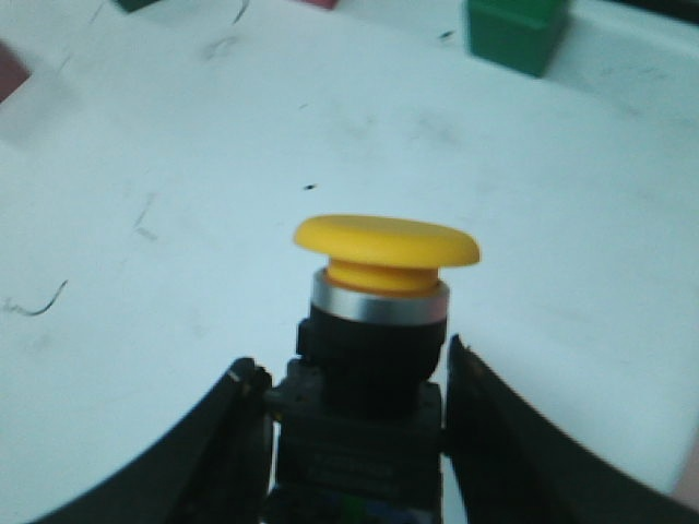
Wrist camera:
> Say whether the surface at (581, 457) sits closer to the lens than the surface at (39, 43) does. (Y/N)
Y.
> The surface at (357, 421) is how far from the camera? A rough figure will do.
10 cm.
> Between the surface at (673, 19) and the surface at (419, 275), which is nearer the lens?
The surface at (419, 275).
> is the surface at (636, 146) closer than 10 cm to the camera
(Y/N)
N.
